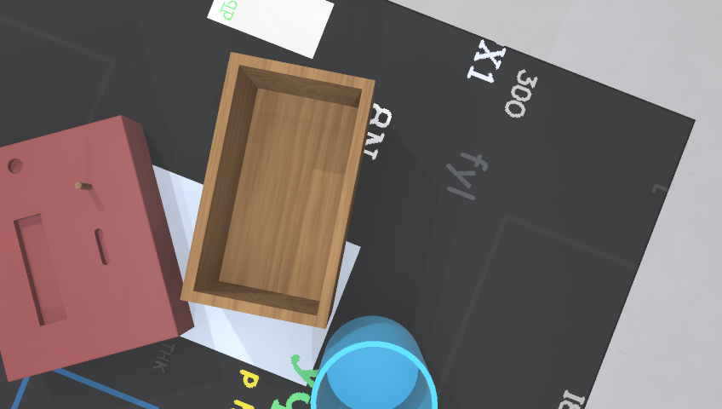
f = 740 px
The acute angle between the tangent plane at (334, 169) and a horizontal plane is 0°.
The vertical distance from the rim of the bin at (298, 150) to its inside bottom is 0.075 metres.
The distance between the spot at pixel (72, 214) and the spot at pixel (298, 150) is 0.151 metres.
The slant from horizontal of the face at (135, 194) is 1°.
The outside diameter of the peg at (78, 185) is 0.004 metres.
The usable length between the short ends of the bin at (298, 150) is 0.134 metres.
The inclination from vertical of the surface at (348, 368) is 90°.
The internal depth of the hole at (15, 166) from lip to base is 0.004 metres.
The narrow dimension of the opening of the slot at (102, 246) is 0.005 metres.
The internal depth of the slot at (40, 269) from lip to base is 0.006 metres.
